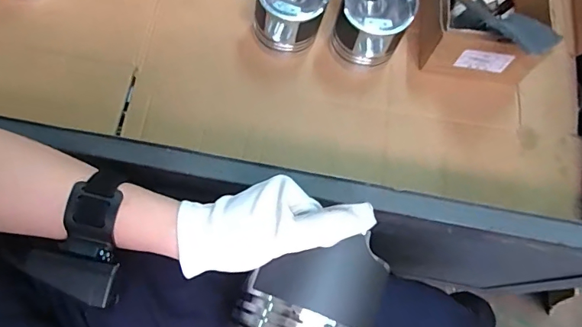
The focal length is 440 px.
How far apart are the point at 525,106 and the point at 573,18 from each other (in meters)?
0.192

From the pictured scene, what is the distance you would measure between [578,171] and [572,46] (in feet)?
0.707

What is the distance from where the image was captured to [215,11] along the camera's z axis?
27.68 inches

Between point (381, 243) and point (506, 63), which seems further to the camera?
point (506, 63)

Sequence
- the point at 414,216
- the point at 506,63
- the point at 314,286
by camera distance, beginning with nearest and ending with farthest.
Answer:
the point at 314,286 < the point at 414,216 < the point at 506,63

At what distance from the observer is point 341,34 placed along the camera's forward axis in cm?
64.9

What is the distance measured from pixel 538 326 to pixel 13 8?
120.1 centimetres

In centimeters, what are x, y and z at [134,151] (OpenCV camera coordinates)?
(-13.8, -1.1, 38.0)

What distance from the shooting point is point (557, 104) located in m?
0.701

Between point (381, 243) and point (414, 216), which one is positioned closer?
point (414, 216)

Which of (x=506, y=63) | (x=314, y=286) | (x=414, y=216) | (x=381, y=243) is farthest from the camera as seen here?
(x=506, y=63)

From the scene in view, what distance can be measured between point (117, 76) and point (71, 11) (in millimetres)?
138

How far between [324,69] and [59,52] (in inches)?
15.87

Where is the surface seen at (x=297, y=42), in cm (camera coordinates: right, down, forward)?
(0.8, -17.4, 64.4)

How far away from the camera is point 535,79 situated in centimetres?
70.6

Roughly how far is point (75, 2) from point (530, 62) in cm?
70.7

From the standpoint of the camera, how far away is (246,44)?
27.12 inches

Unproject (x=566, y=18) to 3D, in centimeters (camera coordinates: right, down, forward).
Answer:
(43.8, -23.2, 76.2)

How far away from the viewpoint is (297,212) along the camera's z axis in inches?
12.05

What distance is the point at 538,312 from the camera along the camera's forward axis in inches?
40.84

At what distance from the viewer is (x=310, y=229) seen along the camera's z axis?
0.289 meters

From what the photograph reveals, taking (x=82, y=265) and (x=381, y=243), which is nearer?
(x=82, y=265)

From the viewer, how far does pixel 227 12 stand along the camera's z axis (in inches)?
27.63
